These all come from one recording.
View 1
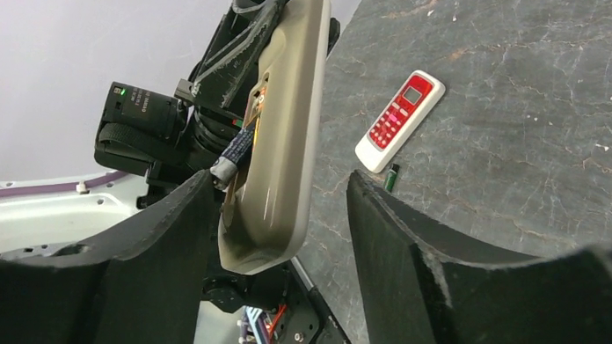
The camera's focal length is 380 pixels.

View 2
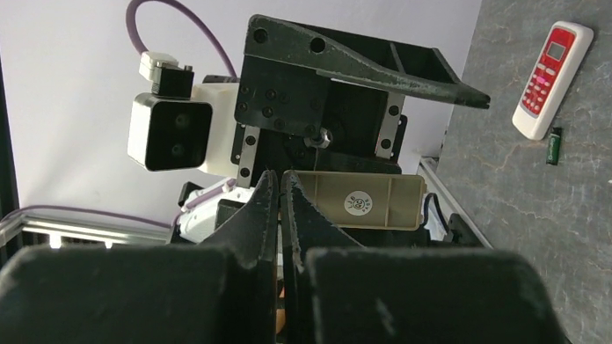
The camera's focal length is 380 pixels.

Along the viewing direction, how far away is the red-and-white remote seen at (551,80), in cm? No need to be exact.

Maybe 42 cm.

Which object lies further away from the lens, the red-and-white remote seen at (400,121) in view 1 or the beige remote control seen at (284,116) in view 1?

The farther one is the red-and-white remote.

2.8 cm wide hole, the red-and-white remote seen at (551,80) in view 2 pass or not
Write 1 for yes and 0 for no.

0

